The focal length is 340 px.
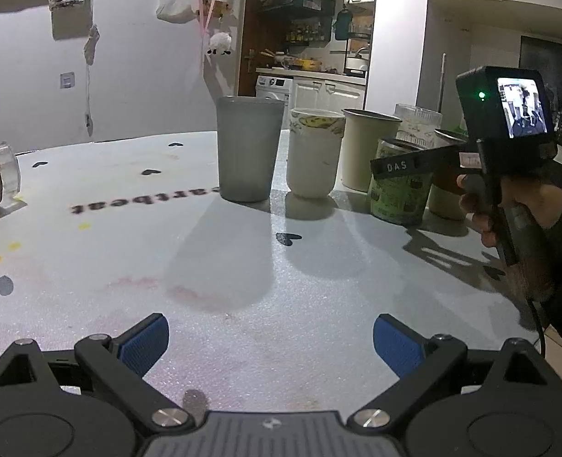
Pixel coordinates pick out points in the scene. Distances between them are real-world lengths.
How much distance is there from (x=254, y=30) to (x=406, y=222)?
11.529 ft

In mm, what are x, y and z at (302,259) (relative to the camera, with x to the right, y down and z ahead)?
(18, 26, 284)

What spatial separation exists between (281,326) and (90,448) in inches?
6.65

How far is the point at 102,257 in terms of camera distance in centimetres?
25.3

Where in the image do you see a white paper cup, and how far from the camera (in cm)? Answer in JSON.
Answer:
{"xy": [315, 154], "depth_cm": 37.9}

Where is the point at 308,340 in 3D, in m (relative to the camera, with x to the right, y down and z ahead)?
(0.017, 0.067, 0.199)

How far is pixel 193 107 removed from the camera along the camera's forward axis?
1252mm

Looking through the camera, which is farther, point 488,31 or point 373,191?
point 488,31

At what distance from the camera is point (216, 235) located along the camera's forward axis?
306 mm

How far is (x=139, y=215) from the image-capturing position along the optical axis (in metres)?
0.329

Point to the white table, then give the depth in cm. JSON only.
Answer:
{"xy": [226, 271], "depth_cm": 25.8}

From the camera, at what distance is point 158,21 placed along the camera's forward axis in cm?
103.1

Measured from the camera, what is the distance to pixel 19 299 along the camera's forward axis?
190mm

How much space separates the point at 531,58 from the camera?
1380 millimetres

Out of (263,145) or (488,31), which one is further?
(488,31)

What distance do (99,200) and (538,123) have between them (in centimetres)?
43.7

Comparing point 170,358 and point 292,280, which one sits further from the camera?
point 292,280

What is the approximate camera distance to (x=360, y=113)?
0.473 m

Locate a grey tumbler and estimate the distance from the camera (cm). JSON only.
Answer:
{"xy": [250, 149], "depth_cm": 35.4}

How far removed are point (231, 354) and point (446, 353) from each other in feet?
0.422

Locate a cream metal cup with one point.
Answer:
(366, 151)
